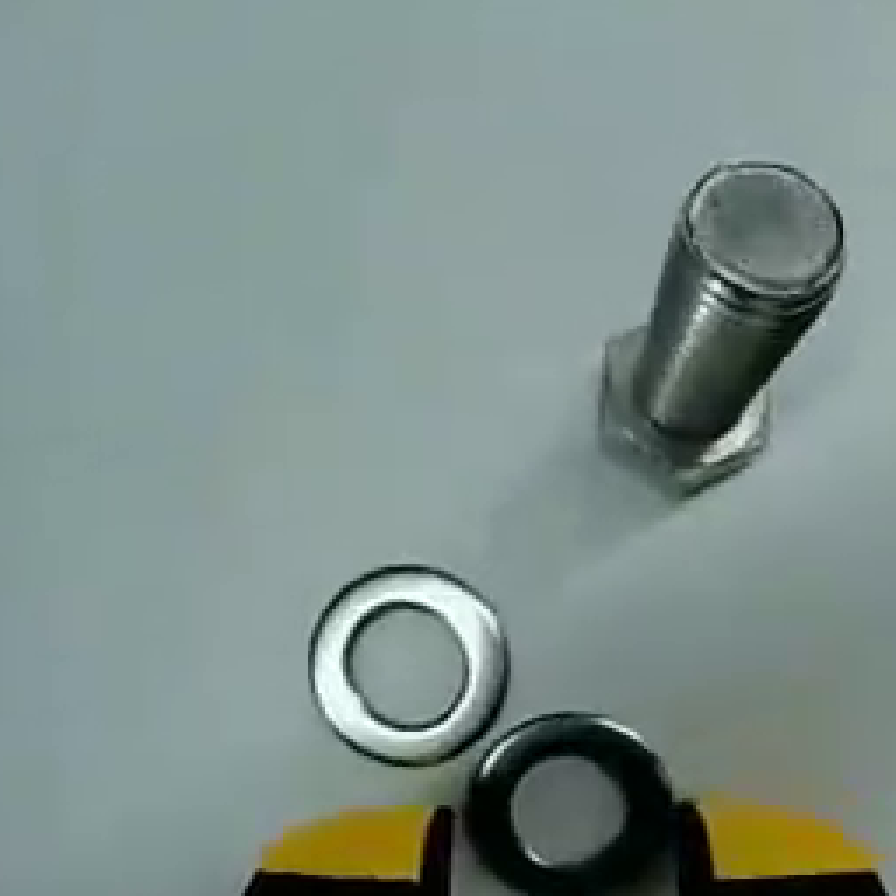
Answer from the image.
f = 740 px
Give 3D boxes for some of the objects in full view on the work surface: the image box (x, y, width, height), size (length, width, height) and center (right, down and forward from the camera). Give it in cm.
- large silver bolt: [602, 161, 242, 333]; [3.0, 2.3, 6.6]; [3.6, -1.3, 10.1] cm

